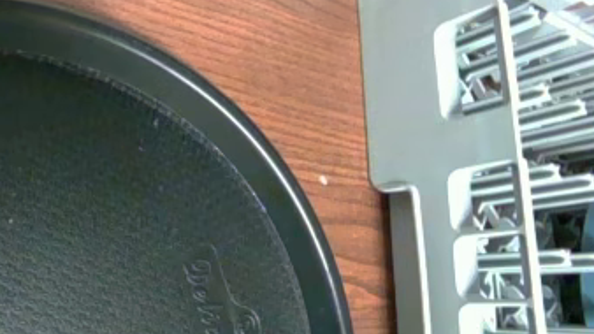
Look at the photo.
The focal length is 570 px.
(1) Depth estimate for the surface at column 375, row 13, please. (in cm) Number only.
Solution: 41.6
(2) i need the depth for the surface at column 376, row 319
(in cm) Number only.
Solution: 38.3
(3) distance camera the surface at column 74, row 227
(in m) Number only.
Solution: 0.245
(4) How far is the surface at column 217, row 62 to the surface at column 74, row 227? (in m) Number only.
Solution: 0.132
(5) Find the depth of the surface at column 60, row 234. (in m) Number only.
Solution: 0.240
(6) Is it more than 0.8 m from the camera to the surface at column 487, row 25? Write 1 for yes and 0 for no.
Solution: 0
